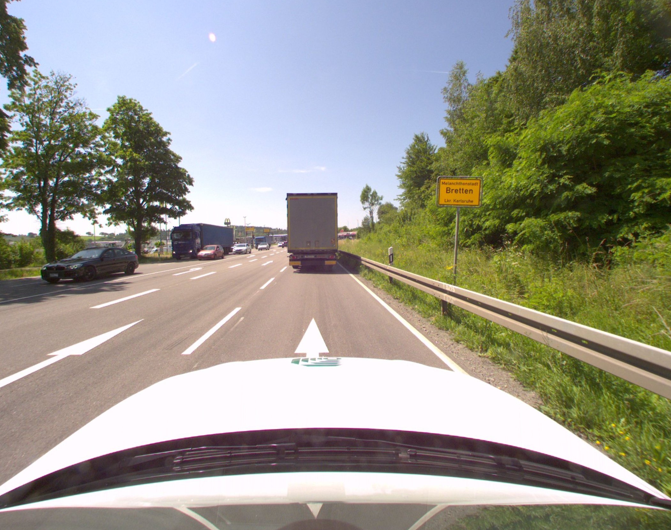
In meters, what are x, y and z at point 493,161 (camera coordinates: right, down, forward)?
(5.77, -3.80, 11.68)

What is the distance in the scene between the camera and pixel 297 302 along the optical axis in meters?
7.93

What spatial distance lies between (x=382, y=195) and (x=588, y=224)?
40761 mm

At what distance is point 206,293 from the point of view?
9338mm

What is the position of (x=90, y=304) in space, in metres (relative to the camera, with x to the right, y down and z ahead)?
(-6.44, 1.01, 7.70)

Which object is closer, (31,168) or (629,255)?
(629,255)

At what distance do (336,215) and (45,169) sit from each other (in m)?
28.0

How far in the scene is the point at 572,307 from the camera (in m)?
5.94

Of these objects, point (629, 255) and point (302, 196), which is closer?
point (629, 255)

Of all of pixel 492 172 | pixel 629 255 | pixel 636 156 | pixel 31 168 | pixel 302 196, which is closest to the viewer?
pixel 629 255

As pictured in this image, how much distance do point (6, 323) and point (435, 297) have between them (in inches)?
337

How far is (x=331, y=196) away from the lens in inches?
594

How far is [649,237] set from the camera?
6.40 meters

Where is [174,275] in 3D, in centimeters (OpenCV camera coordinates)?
(-797, 52, 1472)

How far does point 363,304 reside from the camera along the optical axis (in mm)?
7629

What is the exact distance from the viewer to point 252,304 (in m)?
7.74

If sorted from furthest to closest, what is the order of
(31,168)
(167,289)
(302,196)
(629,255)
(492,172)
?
(31,168)
(302,196)
(492,172)
(167,289)
(629,255)

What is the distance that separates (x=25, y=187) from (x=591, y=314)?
130ft

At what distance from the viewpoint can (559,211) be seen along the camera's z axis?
828 centimetres

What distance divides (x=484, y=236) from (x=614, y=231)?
5.50 m

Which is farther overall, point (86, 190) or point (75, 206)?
point (75, 206)

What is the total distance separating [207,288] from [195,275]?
4.99 m

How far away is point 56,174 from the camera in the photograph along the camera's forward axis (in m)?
27.7
